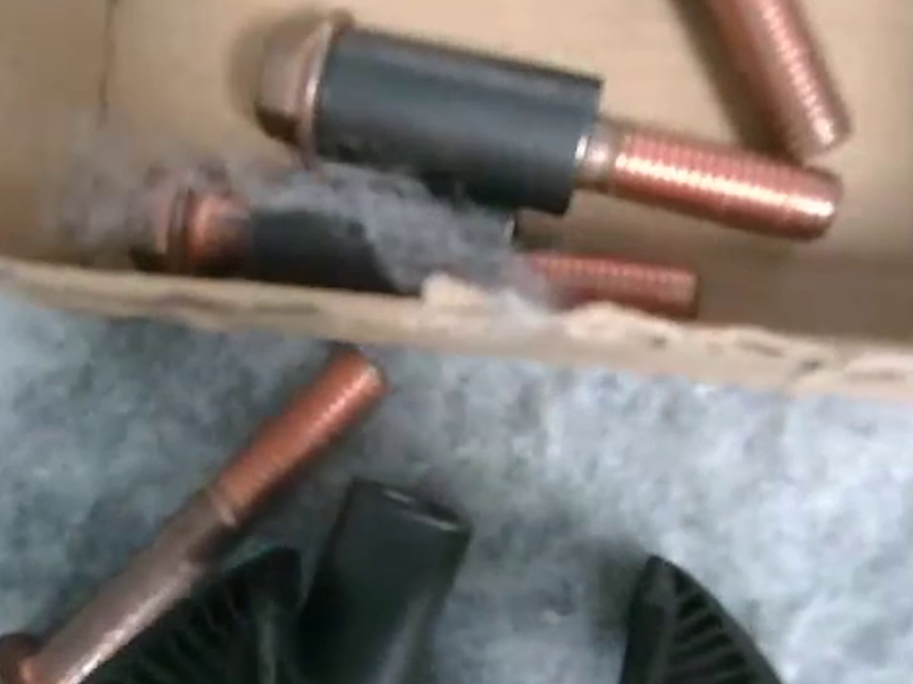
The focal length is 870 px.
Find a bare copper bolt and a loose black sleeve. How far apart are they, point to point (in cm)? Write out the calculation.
Bare copper bolt: pixel (193, 539), depth ≈ 12.4 cm
Loose black sleeve: pixel (375, 616), depth ≈ 11.8 cm
Offset across the image ≈ 2.8 cm
Depth offset = 12.4 − 11.8 = 0.6 cm
Total distance = √(offset across the image² + depth offset²) = √(2.8² + 0.6²) = 2.9 cm
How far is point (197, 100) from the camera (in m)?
0.13
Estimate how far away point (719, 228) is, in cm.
11.8
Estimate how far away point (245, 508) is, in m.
0.12
